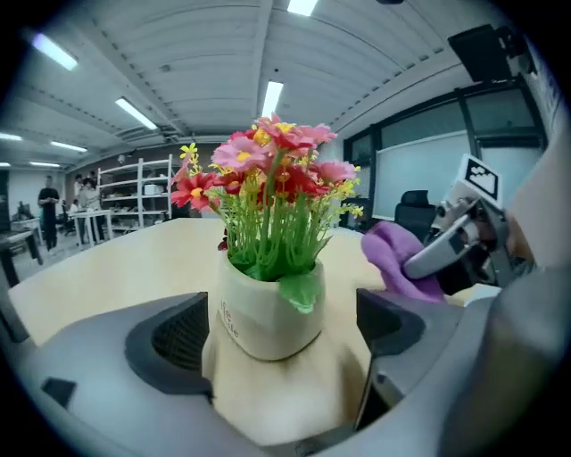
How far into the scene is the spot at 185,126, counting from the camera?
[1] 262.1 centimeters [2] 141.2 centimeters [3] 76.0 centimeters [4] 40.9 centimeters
[1] 262.1 centimeters
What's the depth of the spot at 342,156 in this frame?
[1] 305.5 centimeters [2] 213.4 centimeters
[1] 305.5 centimeters
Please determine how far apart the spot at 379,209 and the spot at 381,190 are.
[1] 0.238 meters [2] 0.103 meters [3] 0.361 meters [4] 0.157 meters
[3] 0.361 meters
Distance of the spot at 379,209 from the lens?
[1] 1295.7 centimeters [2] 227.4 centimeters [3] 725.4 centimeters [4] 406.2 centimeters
[2] 227.4 centimeters
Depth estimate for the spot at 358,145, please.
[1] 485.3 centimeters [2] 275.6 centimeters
[2] 275.6 centimeters
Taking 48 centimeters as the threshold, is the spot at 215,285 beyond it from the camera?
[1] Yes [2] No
[2] No
